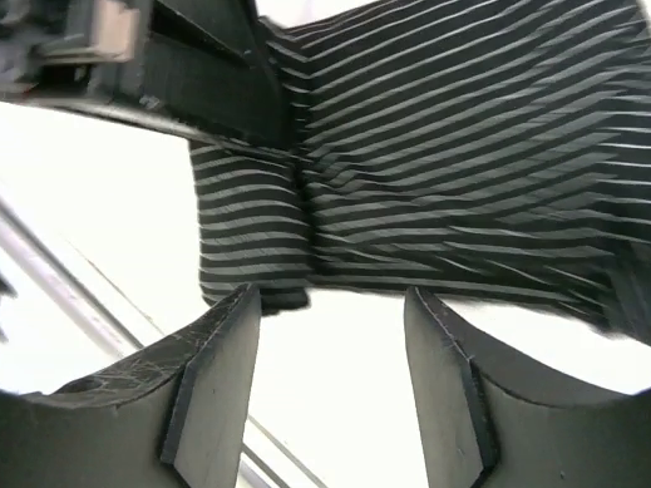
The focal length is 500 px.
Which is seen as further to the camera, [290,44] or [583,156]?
[290,44]

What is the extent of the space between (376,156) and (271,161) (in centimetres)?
3.8

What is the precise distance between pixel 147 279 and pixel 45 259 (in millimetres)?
68

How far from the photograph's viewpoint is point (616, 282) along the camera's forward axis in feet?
0.511

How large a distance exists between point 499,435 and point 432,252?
0.116m

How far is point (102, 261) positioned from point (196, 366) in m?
0.178

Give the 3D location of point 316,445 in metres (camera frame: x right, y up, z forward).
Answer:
(-0.004, -0.084, 0.209)

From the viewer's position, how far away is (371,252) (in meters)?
0.184

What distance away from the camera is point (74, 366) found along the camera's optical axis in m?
0.260

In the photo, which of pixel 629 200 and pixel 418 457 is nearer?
pixel 629 200

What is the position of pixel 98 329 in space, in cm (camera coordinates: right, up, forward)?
(-11.4, -4.3, 25.0)

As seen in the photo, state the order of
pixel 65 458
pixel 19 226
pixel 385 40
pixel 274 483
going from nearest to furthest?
pixel 65 458
pixel 385 40
pixel 274 483
pixel 19 226

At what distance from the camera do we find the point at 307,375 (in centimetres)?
20.6

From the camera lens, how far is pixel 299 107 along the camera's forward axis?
0.188 meters

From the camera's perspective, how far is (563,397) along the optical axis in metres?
0.062

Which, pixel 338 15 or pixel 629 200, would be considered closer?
pixel 629 200

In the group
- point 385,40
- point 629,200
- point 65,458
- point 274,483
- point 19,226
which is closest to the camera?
point 65,458

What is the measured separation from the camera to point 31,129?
25.1 centimetres

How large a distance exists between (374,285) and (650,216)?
0.306 ft

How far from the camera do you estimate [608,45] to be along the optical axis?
0.496 ft

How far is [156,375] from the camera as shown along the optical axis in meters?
0.079

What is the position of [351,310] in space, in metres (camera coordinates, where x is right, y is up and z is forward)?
(0.010, -0.026, 0.195)

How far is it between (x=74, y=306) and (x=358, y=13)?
7.80 inches
